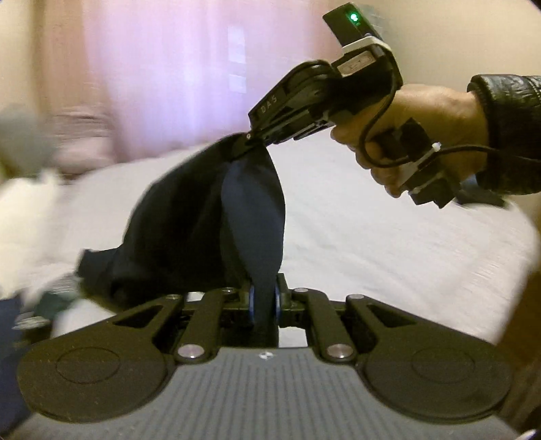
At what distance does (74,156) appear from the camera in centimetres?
102.7

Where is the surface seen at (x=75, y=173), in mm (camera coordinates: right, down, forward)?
(-1044, -250, 1043)

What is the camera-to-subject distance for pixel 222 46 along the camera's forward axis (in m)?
1.421

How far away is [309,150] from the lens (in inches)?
50.92

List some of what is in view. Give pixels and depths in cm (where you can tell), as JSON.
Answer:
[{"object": "bed", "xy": [372, 217], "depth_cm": 79.9}, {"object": "navy garment", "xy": [202, 217]}]

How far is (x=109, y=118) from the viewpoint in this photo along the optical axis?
126.2 cm

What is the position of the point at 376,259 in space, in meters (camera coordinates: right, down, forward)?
(0.286, 0.106, 0.640)

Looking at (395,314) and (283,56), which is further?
(283,56)

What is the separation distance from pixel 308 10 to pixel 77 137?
1.949 m

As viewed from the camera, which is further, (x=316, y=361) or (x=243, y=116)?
(x=243, y=116)

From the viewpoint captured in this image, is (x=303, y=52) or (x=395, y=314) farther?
(x=303, y=52)

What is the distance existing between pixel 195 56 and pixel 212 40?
17.1 cm

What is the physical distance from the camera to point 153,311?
8.3 cm

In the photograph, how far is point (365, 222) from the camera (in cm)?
77.8

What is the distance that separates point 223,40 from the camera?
4.583 feet

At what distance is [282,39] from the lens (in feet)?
5.235

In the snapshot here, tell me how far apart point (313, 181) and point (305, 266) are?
47.7 cm

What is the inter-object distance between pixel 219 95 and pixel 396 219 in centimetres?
142.2
